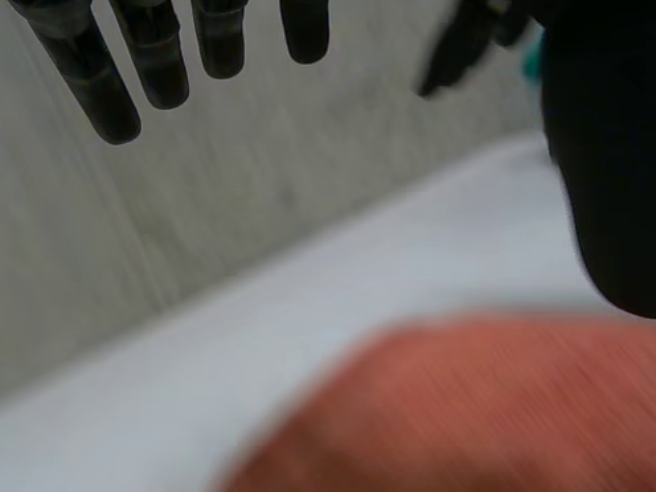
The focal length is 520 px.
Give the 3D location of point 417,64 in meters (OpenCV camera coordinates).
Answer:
(0.139, -0.283, 0.816)

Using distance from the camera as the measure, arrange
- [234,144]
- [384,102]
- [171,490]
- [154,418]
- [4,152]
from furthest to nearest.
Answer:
[384,102] → [234,144] → [4,152] → [154,418] → [171,490]

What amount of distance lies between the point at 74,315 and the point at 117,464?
0.999ft

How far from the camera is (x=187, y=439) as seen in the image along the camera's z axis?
33.7 centimetres

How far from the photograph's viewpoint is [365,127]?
2.552ft

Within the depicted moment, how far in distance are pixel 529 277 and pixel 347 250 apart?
0.261 meters

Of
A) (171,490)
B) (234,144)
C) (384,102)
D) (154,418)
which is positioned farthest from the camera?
(384,102)

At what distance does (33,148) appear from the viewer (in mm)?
561

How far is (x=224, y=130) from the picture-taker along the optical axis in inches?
26.31

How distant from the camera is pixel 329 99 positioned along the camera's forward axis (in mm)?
743

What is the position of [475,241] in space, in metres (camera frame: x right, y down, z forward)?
(0.139, -0.004, 0.491)

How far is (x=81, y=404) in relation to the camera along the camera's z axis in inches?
18.06

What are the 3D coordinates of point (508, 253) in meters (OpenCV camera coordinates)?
(0.151, 0.006, 0.437)

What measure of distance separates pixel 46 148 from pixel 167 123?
0.450 ft

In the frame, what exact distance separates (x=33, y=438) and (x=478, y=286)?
1.264ft

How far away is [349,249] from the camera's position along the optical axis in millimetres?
611

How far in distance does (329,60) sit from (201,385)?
50.9 centimetres

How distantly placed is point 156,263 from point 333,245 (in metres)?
0.220

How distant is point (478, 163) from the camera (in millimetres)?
805

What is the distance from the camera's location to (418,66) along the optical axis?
0.818 m

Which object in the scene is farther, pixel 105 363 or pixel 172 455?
pixel 105 363

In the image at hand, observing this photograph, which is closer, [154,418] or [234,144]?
[154,418]
